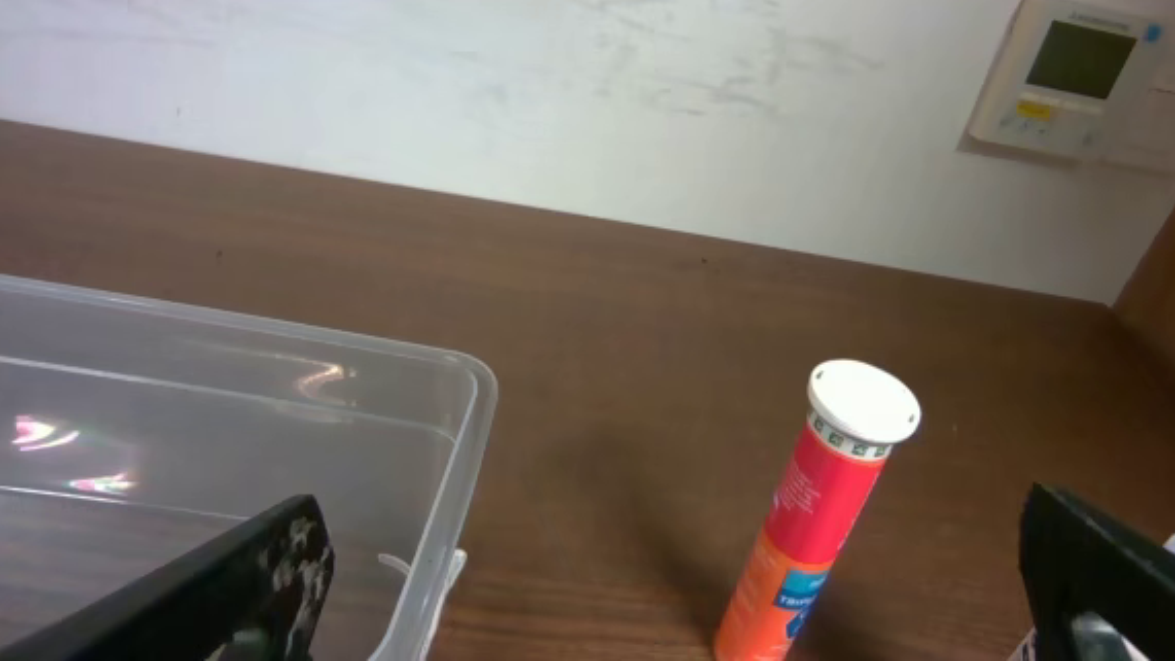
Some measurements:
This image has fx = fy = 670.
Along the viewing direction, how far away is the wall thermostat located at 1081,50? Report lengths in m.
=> 0.583
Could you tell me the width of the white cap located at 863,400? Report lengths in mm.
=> 33
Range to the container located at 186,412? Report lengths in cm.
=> 25.3
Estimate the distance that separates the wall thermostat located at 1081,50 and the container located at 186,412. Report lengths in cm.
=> 69.8
